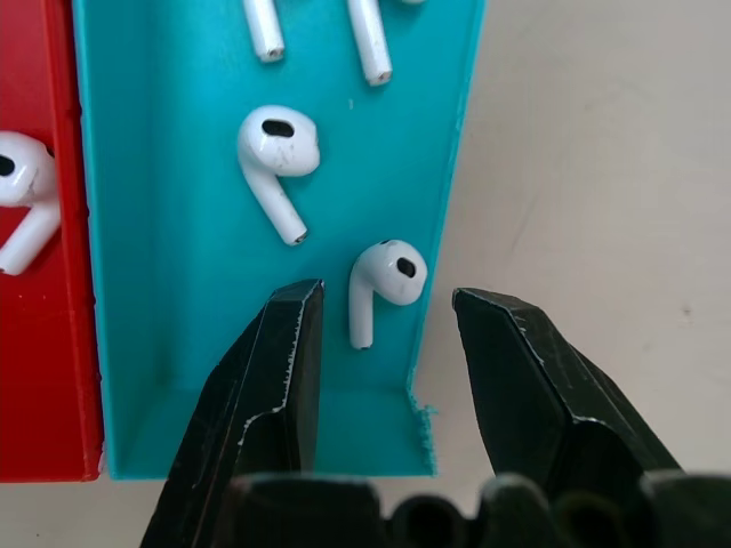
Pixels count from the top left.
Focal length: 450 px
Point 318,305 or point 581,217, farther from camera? point 581,217
